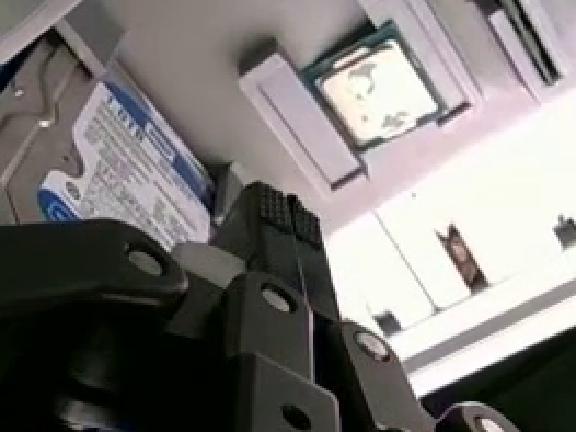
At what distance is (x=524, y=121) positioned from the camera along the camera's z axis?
33.0 cm

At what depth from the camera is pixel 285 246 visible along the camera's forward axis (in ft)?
0.491

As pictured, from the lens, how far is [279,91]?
0.304m

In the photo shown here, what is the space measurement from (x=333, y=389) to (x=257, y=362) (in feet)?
0.080

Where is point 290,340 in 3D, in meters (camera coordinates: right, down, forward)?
(0.000, 0.017, 0.116)

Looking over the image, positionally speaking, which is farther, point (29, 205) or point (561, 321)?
point (561, 321)

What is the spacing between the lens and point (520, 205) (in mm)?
345

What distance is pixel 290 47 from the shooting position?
1.006 feet

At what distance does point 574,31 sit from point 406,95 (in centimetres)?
6.0

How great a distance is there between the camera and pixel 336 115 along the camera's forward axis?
31.5 centimetres

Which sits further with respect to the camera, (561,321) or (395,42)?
(561,321)

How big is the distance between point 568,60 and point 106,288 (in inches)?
9.70

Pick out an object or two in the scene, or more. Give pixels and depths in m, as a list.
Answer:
- disk [84,161]: 0.237 m

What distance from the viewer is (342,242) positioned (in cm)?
35.0

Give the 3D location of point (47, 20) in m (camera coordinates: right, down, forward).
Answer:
(-0.045, -0.036, 0.163)

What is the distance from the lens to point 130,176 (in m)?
0.259

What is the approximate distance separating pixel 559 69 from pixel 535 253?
0.299ft
